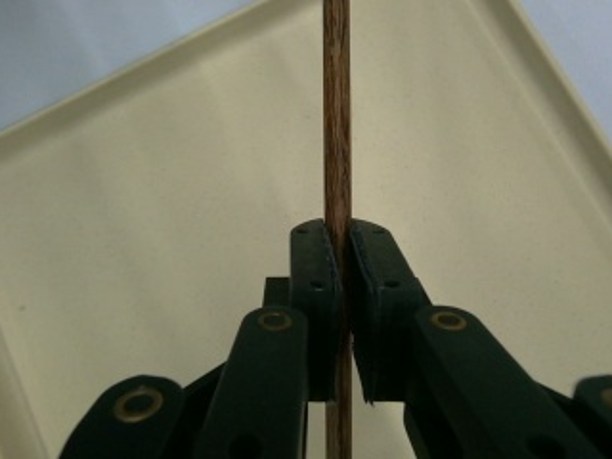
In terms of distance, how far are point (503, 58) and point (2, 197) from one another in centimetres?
22.9

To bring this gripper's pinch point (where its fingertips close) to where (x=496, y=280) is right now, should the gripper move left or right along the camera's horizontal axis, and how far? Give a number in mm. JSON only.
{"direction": "right", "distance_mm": 70}

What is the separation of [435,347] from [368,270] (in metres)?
0.02

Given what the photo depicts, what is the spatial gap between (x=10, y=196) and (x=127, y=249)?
0.06 meters

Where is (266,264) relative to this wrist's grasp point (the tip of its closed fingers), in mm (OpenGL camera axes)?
(-24, -6, -62)

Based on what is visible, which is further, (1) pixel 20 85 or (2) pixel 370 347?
(1) pixel 20 85

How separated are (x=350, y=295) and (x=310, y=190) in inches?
3.49

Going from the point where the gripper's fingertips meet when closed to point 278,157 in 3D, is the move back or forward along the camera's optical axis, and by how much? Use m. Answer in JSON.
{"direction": "forward", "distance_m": 0.067}

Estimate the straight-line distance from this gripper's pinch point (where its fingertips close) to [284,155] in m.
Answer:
0.08

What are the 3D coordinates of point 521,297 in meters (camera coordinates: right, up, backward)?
(0.087, -0.027, -0.168)

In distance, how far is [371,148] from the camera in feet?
0.58

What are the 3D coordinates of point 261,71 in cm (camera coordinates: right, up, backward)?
(-2.0, 7.0, -18.5)

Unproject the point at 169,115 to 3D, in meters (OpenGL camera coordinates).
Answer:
(-0.061, 0.051, -0.184)

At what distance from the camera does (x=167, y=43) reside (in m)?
0.19

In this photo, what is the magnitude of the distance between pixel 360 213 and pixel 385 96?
53mm

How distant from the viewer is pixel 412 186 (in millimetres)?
175

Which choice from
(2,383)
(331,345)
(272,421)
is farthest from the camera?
(2,383)

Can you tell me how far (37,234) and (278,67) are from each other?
0.424ft

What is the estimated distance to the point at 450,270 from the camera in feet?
0.56

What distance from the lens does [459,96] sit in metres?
0.18

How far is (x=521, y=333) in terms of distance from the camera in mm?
166

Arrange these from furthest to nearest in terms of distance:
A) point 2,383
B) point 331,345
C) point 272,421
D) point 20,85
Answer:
point 20,85
point 2,383
point 331,345
point 272,421

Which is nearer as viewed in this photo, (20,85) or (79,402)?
(79,402)

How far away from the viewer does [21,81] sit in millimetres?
191

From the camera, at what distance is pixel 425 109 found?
0.588 ft

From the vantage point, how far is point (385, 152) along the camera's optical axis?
178mm
